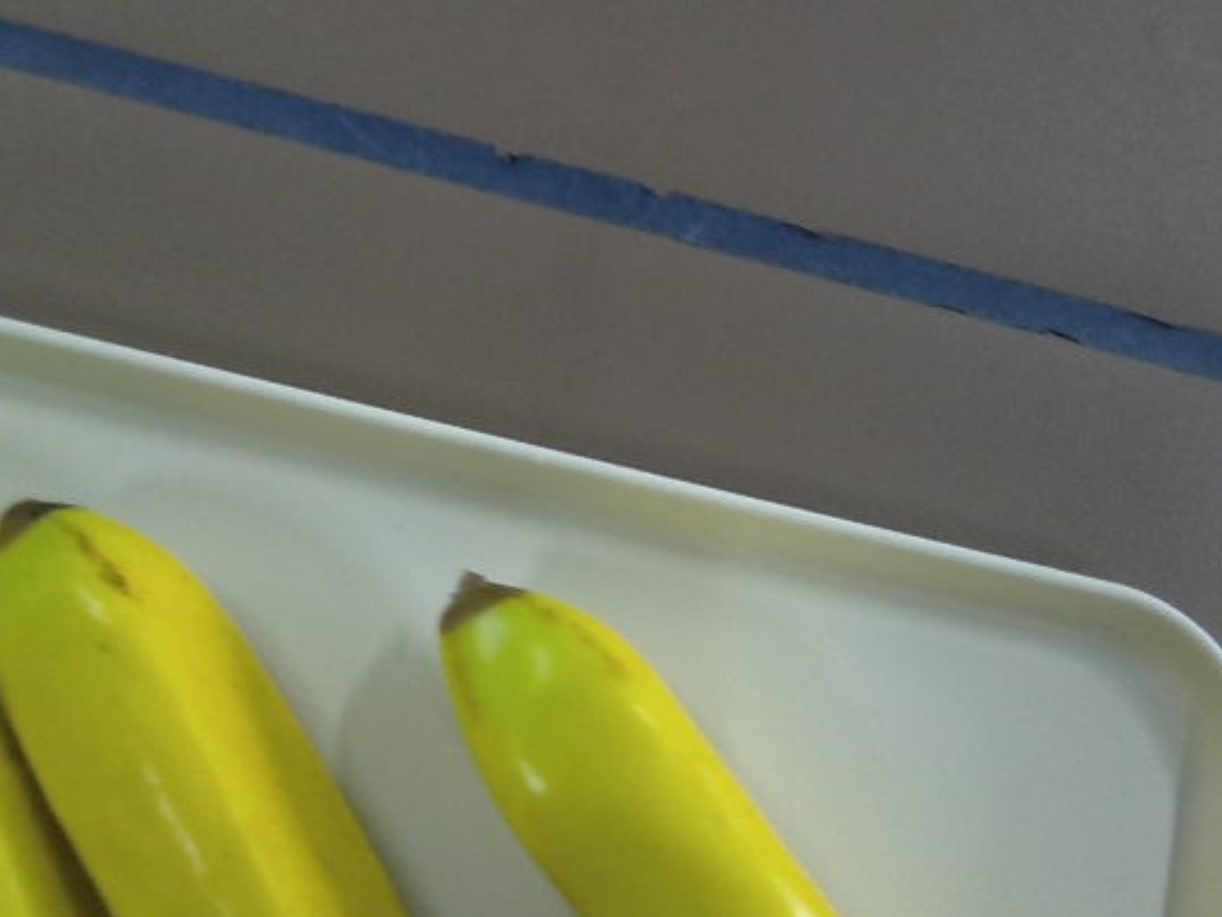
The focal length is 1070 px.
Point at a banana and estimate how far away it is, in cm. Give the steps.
Position in the image: (606, 778)
Edges: (547, 872), (712, 748)
Size in pixels = √((712 - 547)² + (872 - 748)²) = 206 px
True size ≈ 3.3 cm
Distance = focal length × true size / size in pixels = 1070 × 3.3 / 206 = 17.1 cm
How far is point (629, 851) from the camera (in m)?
0.163
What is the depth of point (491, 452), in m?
0.199
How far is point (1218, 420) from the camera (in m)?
0.216
